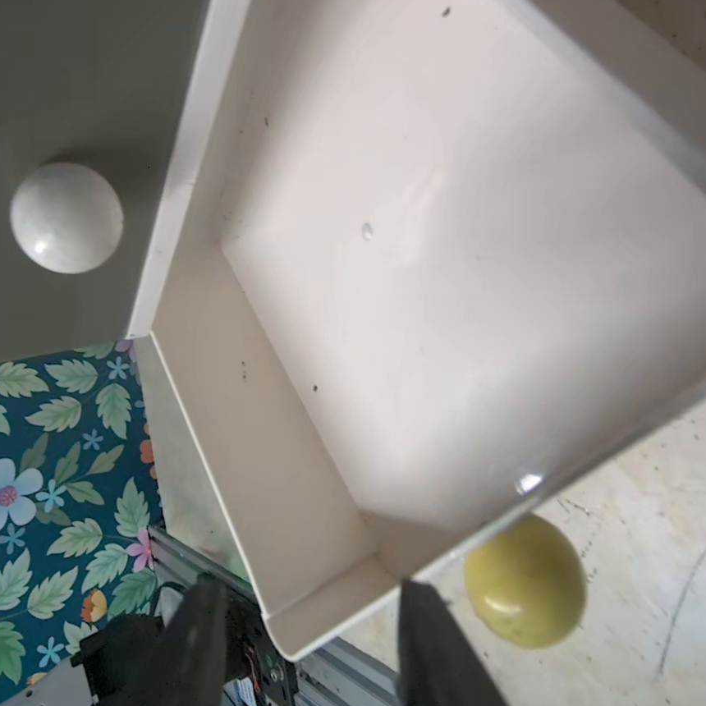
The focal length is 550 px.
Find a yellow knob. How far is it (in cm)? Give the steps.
Location: (525, 568)
Edges: (481, 619), (577, 556)
Size in the image = √((577 − 481)² + (619 − 556)²) = 115 px
Actual size ≈ 2.6 cm
Depth = focal length × actual size ÷ size in the image = 550 × 2.6 ÷ 115 = 12.4 cm
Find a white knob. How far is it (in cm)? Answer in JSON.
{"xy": [66, 213], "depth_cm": 14.6}
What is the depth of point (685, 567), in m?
0.202
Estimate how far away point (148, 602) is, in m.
0.851
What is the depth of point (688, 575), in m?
0.201
